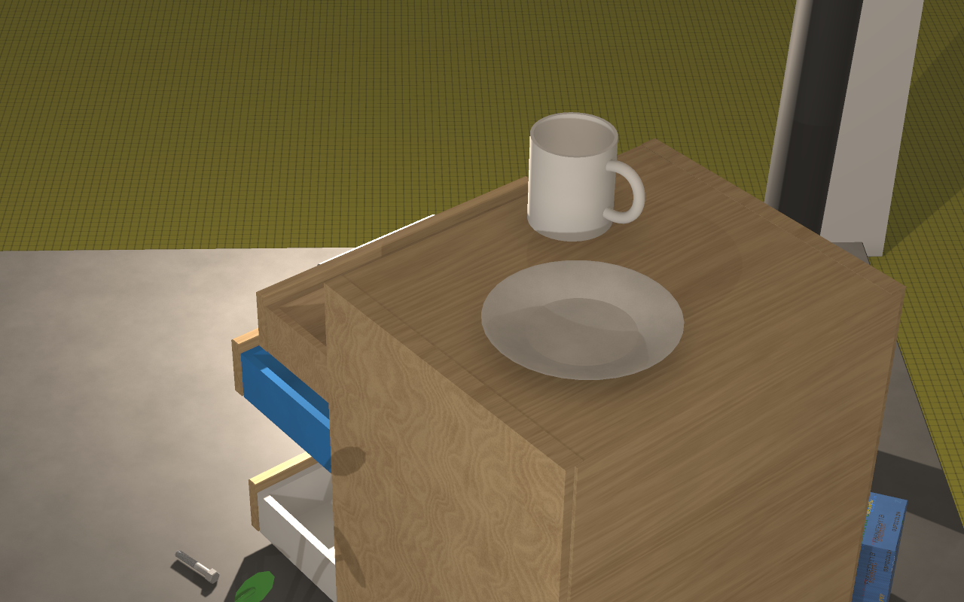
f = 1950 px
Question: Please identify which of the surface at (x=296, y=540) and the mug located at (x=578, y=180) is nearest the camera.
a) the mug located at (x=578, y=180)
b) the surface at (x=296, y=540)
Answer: a)

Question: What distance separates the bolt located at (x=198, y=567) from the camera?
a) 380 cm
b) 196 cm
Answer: b)

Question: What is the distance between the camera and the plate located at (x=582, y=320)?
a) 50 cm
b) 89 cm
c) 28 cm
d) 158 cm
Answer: d)

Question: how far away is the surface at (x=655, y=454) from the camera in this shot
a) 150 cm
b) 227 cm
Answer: a)

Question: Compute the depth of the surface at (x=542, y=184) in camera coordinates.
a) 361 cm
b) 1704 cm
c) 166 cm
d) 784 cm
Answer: c)

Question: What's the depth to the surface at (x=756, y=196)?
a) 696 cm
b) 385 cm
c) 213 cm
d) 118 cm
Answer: b)

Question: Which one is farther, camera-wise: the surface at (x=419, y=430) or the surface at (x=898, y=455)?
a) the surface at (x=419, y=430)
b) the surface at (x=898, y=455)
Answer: b)

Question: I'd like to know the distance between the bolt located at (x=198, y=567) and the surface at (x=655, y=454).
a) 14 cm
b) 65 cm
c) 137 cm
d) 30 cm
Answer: b)

